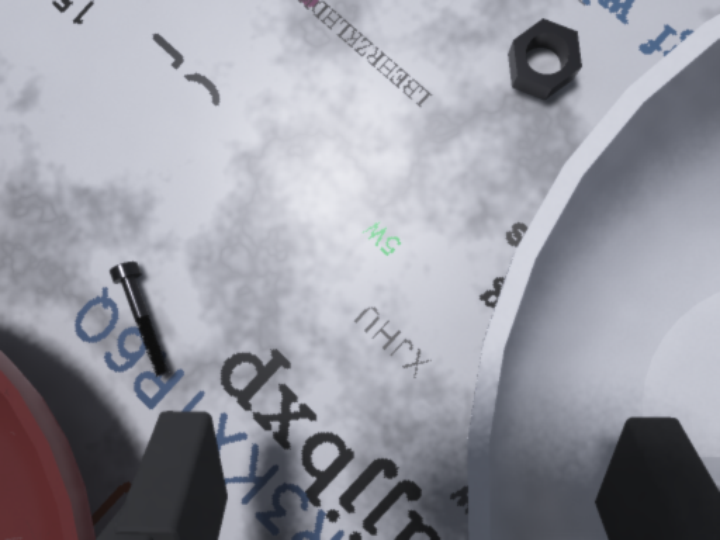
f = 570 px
The distance separating the point at <155, 90> and the bolt at pixel <139, 312> is roughly 6.3 cm.
The camera sees the point at <155, 90> at a depth of 16.3 cm.
In the real scene, the point at <461, 504> and the nut at pixel <553, 42> are separated by 12.2 cm, point to point.
